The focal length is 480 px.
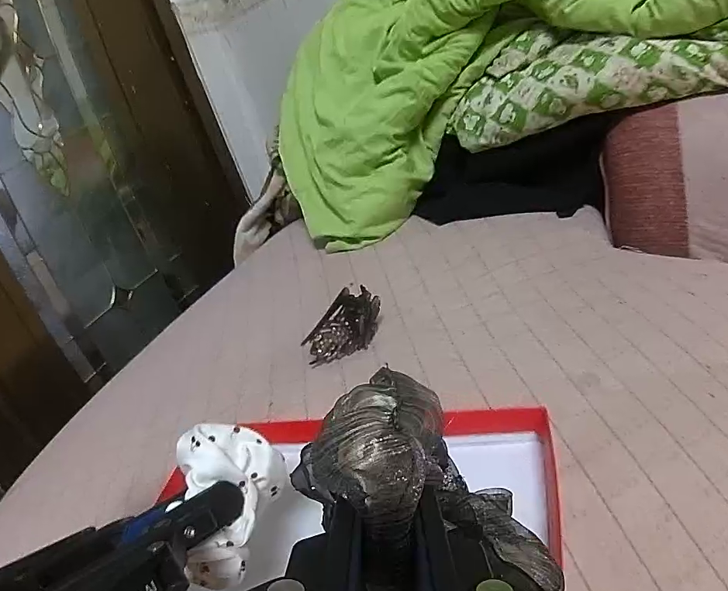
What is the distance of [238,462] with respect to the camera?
0.21 m

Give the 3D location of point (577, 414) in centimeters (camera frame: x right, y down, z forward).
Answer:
(15.0, 7.9, 30.3)

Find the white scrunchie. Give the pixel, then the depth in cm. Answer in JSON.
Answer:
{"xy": [233, 461], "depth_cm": 21.2}

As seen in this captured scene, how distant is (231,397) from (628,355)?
1.185ft

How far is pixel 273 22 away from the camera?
0.94 metres

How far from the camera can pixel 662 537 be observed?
0.658 ft

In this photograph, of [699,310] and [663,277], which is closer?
[699,310]

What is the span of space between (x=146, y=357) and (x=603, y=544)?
0.58m

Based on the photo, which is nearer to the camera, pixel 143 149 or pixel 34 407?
pixel 34 407

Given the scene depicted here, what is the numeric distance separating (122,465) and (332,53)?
0.62 metres

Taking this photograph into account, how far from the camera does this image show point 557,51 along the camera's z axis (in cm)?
51.5

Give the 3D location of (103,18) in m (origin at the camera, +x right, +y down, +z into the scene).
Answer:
(-0.572, -0.645, 0.818)

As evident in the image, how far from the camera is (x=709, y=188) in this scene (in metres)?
0.42

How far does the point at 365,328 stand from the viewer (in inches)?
17.64

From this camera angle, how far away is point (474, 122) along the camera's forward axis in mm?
586

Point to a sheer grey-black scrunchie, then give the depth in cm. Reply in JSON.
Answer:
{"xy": [388, 445], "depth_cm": 12.3}

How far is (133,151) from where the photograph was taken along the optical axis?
3.046 feet

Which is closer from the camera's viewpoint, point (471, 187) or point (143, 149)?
point (471, 187)

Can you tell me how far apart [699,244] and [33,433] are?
1.11 metres
